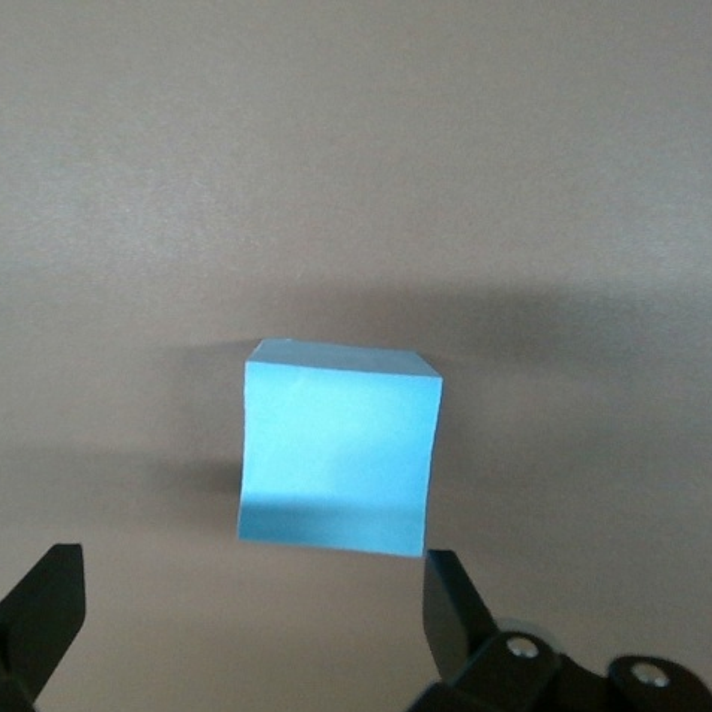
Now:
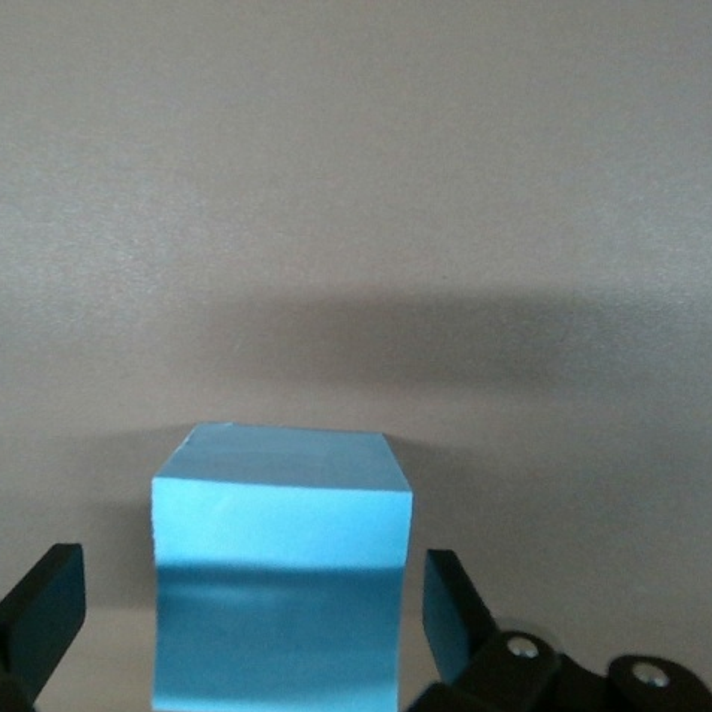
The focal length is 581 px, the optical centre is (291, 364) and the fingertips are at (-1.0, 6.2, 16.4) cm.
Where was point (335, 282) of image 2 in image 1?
[379, 225]
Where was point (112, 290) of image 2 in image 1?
[197, 227]
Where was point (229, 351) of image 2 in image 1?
[291, 280]
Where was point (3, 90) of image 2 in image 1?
[113, 58]
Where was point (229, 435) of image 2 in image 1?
[292, 345]
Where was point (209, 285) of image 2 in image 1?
[277, 225]
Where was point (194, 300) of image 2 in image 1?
[265, 237]
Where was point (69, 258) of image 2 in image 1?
[163, 200]
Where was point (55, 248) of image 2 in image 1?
[152, 191]
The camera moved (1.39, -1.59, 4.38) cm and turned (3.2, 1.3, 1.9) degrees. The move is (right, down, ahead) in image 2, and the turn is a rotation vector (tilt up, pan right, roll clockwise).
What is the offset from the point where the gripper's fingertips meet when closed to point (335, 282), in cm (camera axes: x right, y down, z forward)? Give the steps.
Match in image 1: (379, 225)
Lens distortion: small
Without the rotation = (379, 225) rotated by (-3.2, -1.3, -1.9) degrees = (361, 257)
Parallax in x = 361 − 335 = 26 px
Pixels from centre = 361 − 291 = 70 px
Depth = (focal length × move right − pixels from centre × move ahead) ÷ parallax = (581 × 1.39 − 70 × 4.38) ÷ 26 = (807.59 − 306.6) ÷ 26 = 500.99 ÷ 26 = 19.3 cm
Right of the camera = (x − centre x) × depth ÷ focal length = (335 − 291) × 19.3 ÷ 581 = 1.5 cm
Down from the camera = (y − centre y) × depth ÷ focal length = (282 − 364) × 19.3 ÷ 581 = -2.7 cm
Offset = (right, down, depth) − fingertips = (1.5, -2.7, 19.3) − (-1.0, 6.2, 16.4) = (2.5, -8.9, 2.9) cm
Between the fingers? no
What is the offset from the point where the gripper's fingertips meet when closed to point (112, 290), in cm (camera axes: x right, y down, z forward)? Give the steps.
Match in image 1: (197, 227)
Lens distortion: small
Without the rotation = (197, 227) rotated by (-3.2, -1.3, -1.9) degrees = (181, 264)
Parallax in x = 181 − 112 = 69 px
Pixels from centre = 181 − 291 = -110 px
Depth = (focal length × move right − pixels from centre × move ahead) ÷ parallax = (581 × 1.39 − (-110) × 4.38) ÷ 69 = (807.59 − (-481.8)) ÷ 69 = 1289.39 ÷ 69 = 18.7 cm
Right of the camera = (x − centre x) × depth ÷ focal length = (112 − 291) × 18.7 ÷ 581 = -5.8 cm
Down from the camera = (y − centre y) × depth ÷ focal length = (290 − 364) × 18.7 ÷ 581 = -2.4 cm
Offset = (right, down, depth) − fingertips = (-5.8, -2.4, 18.7) − (-1.0, 6.2, 16.4) = (-4.8, -8.6, 2.3) cm
Between the fingers? no
